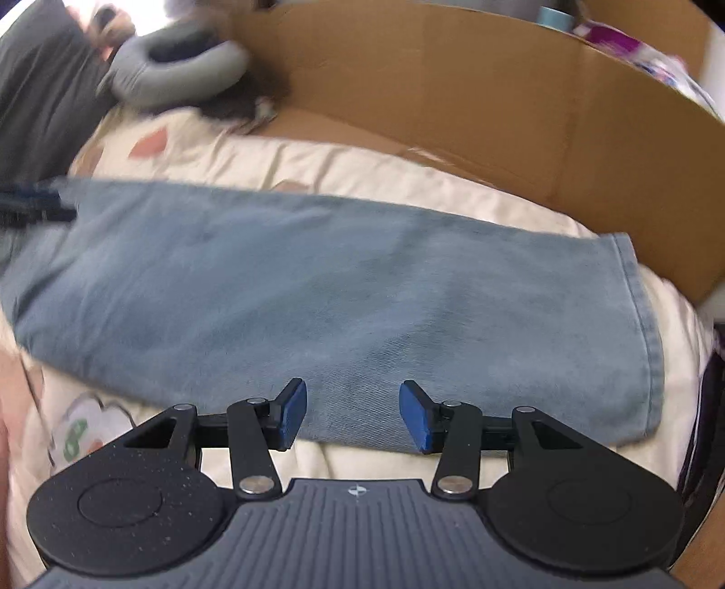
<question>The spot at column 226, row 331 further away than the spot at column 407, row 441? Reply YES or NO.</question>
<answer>YES</answer>
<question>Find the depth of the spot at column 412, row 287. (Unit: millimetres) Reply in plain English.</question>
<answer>From the lens, the spot at column 412, row 287 is about 272 millimeters away.</answer>
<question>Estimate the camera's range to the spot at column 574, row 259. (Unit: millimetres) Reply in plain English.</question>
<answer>The estimated depth of the spot at column 574, row 259 from the camera is 264 millimeters.</answer>
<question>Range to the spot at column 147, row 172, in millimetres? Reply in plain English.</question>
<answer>The camera sees the spot at column 147, row 172 at a depth of 404 millimeters.</answer>
